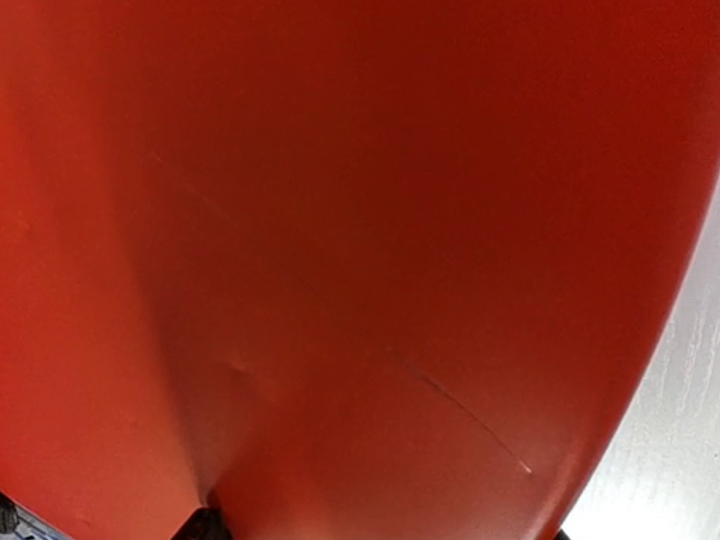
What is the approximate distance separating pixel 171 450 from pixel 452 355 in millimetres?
58

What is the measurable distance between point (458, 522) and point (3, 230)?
0.107 m

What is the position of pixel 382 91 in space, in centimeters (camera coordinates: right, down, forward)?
(0.3, -2.6, 7.2)

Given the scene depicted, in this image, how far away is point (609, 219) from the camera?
0.072 meters

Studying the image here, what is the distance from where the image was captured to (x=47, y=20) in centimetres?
7.7

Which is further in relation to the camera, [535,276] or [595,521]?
[595,521]

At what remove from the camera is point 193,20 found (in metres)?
0.072

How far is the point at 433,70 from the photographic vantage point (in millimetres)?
70

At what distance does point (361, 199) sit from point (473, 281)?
0.068ft

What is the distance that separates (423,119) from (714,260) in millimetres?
65

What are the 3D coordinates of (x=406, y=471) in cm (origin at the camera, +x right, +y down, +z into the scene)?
(0.8, 3.4, 8.4)

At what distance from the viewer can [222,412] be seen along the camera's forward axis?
89 millimetres

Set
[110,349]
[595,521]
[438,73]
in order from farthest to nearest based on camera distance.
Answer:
[595,521] → [110,349] → [438,73]

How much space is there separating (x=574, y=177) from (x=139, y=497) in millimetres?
106

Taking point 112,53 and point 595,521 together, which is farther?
point 595,521

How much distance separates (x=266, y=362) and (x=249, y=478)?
2.5cm

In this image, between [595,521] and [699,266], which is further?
[595,521]

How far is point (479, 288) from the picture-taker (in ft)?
0.254

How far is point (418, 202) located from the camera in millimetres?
76

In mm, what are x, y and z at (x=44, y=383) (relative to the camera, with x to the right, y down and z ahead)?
(-72, 26, 102)

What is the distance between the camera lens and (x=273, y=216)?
0.079 m

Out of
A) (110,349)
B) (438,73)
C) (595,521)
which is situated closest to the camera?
(438,73)

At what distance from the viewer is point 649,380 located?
0.105 metres
